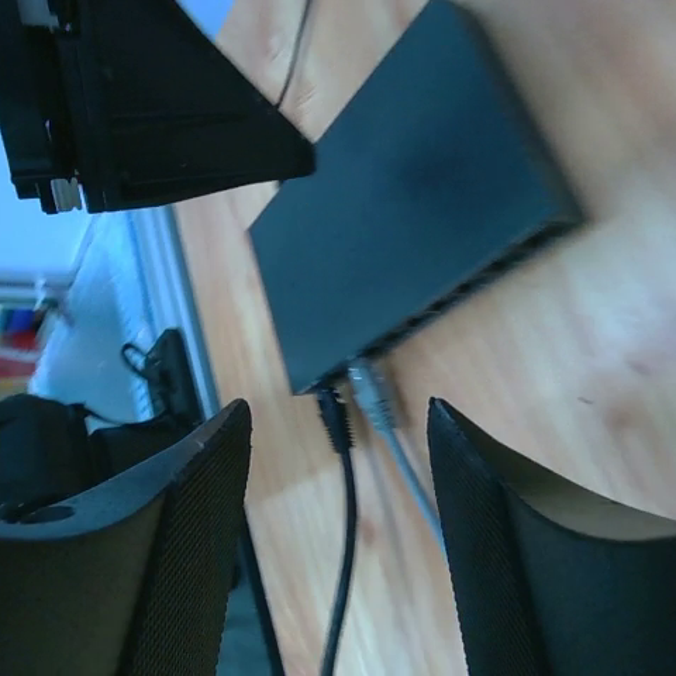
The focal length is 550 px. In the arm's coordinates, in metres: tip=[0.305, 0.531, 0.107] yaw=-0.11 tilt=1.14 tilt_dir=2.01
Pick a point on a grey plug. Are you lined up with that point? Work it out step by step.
Grey plug: pixel (372, 393)
Spot straight below the gripper: (512, 393)
Error right in the image ≈ -0.063 m
Error up in the image ≈ -0.003 m
Image right, in the arm's axes = (cos(yaw), sin(yaw)) = (cos(-0.11), sin(-0.11)) = (0.994, -0.110)
Image up, in the arm's axes = (-sin(yaw), cos(yaw)) = (0.110, 0.994)
Move = error right · image right + error up · image up = -0.063 · (0.994, -0.110) + (-0.003) · (0.110, 0.994) = (-0.063, 0.004) m
New position = tip + move = (0.305, 0.531) + (-0.063, 0.004) = (0.242, 0.535) m
Distance to move = √((-0.063)² + 0.004²) = 0.063 m
Lined up (within 0.02 m)? 0.063 ≥ 0.02, so no
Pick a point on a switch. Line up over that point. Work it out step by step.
Switch: pixel (407, 197)
Spot straight below the gripper: (512, 393)
Error right in the image ≈ -0.029 m
Error up in the image ≈ 0.075 m
Image right, in the arm's axes = (cos(yaw), sin(yaw)) = (cos(-0.11), sin(-0.11)) = (0.994, -0.110)
Image up, in the arm's axes = (-sin(yaw), cos(yaw)) = (0.110, 0.994)
Move = error right · image right + error up · image up = -0.029 · (0.994, -0.110) + 0.075 · (0.110, 0.994) = (-0.021, 0.078) m
New position = tip + move = (0.305, 0.531) + (-0.021, 0.078) = (0.284, 0.609) m
Distance to move = √((-0.021)² + 0.078²) = 0.081 m
Lined up to begin with (within 0.02 m)? 0.081 ≥ 0.02, so no
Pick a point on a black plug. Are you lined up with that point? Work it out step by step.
Black plug: pixel (333, 418)
Spot straight below the gripper: (512, 393)
Error right in the image ≈ -0.090 m
Error up in the image ≈ -0.017 m
Image right, in the arm's axes = (cos(yaw), sin(yaw)) = (cos(-0.11), sin(-0.11)) = (0.994, -0.110)
Image up, in the arm's axes = (-sin(yaw), cos(yaw)) = (0.110, 0.994)
Move = error right · image right + error up · image up = -0.090 · (0.994, -0.110) + (-0.017) · (0.110, 0.994) = (-0.091, -0.007) m
New position = tip + move = (0.305, 0.531) + (-0.091, -0.007) = (0.214, 0.524) m
Distance to move = √((-0.091)² + (-0.007)²) = 0.091 m
Lined up (within 0.02 m)? 0.091 ≥ 0.02, so no
